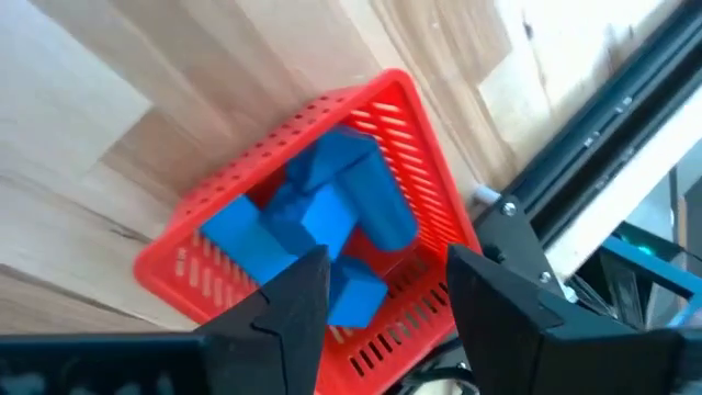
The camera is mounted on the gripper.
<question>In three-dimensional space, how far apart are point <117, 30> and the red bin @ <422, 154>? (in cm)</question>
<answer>~12.5 centimeters.</answer>
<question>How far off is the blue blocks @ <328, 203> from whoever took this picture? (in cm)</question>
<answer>~16.2 centimeters.</answer>
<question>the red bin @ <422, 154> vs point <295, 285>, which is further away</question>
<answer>The red bin @ <422, 154>.</answer>
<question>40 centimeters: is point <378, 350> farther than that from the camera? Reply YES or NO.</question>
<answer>NO.</answer>
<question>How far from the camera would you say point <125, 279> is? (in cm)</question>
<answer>~16.7 centimeters.</answer>
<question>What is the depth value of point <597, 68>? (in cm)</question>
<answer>~26.6 centimeters.</answer>
